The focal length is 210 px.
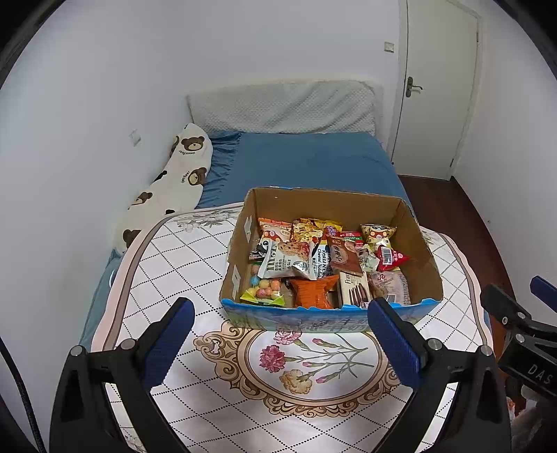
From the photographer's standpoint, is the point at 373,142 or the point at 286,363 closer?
the point at 286,363

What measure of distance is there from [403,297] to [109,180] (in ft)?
4.112

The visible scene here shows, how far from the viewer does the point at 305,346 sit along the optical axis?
0.314 m

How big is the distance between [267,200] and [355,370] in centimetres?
36.5

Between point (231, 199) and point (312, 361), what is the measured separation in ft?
3.092

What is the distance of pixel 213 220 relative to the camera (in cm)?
50.3

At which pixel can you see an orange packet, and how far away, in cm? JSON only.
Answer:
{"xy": [313, 293], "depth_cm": 32.4}

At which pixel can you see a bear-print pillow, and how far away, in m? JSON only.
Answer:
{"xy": [174, 181], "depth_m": 1.136}

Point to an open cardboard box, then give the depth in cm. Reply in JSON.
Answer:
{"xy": [421, 243], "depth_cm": 33.2}

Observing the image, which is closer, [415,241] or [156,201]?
[415,241]

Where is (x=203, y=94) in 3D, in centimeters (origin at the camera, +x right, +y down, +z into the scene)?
(-63.8, -119.0, 141.0)

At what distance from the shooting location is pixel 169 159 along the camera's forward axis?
132.5 centimetres

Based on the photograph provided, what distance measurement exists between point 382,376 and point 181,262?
0.437 metres

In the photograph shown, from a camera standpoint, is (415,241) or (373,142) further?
(373,142)

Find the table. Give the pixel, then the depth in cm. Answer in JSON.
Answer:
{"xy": [195, 265], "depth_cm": 40.2}

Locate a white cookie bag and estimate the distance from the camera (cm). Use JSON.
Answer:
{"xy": [285, 260], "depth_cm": 35.4}

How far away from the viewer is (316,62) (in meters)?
1.199

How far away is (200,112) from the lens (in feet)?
5.011

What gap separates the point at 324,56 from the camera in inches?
45.33

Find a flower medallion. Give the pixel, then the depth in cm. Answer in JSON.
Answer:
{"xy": [306, 358], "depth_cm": 30.1}

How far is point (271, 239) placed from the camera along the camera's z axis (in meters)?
0.430

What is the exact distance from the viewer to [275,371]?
0.297 meters

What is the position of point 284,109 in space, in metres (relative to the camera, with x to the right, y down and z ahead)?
(0.036, -1.028, 1.503)
